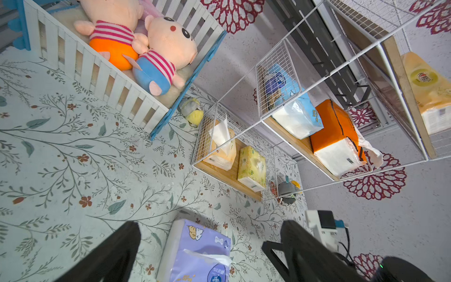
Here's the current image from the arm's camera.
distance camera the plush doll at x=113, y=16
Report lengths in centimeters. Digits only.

31.5

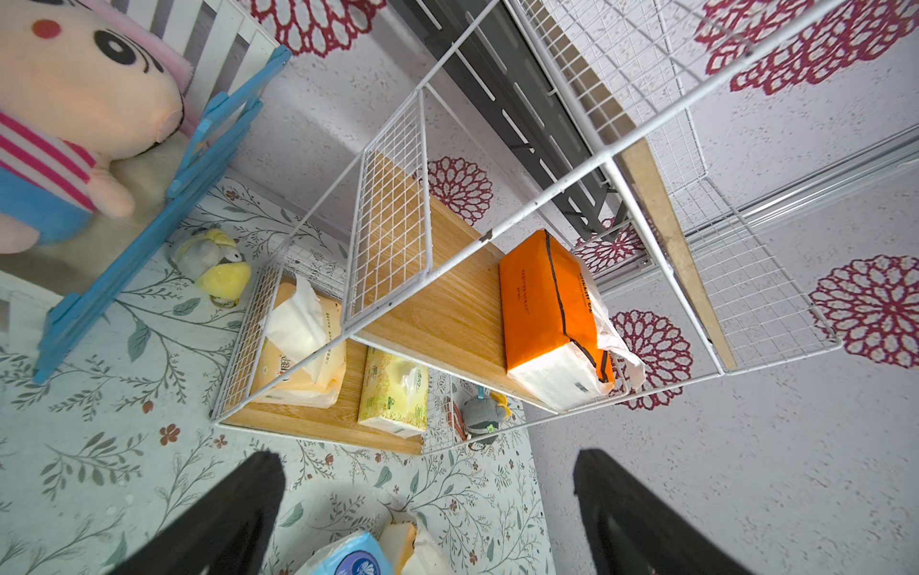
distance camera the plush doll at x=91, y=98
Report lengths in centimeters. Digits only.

22.3

